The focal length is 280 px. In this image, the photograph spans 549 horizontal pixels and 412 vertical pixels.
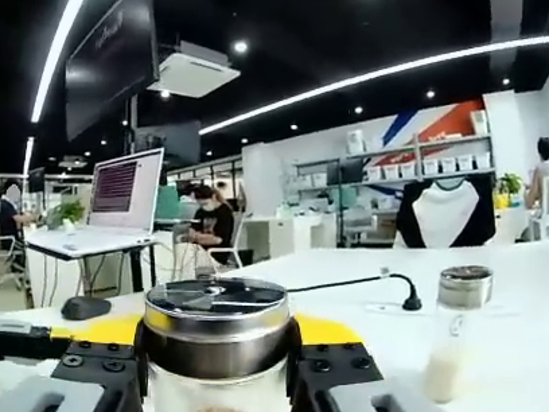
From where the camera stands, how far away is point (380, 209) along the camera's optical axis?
4856 millimetres

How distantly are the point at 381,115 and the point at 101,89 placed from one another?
5.379 m

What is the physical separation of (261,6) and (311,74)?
1.657 meters

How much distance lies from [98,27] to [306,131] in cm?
537.6

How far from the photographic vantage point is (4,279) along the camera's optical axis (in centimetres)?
229.7

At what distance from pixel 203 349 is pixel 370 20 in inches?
141.15

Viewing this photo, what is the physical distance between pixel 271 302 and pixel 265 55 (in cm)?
387.2

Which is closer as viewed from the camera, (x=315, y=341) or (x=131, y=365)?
(x=131, y=365)

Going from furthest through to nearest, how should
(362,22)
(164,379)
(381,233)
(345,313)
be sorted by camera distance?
(381,233) → (362,22) → (345,313) → (164,379)

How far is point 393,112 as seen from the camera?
16.199 ft

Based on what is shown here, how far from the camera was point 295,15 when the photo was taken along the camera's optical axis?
8.588ft

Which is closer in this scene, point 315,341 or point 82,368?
point 82,368

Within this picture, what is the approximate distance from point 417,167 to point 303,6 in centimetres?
311.6

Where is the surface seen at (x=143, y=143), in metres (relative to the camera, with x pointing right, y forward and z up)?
(-0.914, 1.817, 0.443)

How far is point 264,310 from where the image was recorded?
88mm

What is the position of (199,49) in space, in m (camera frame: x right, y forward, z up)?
(-0.744, 2.661, 1.697)

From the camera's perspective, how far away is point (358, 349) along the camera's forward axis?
0.264 feet

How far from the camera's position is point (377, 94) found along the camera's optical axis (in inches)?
183.87

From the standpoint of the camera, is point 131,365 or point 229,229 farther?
point 229,229

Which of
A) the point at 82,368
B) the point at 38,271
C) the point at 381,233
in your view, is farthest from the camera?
the point at 381,233

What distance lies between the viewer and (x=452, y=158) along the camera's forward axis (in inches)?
156.12

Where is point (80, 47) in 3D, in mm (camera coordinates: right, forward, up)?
(-674, 728, 577)

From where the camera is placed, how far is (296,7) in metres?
2.483
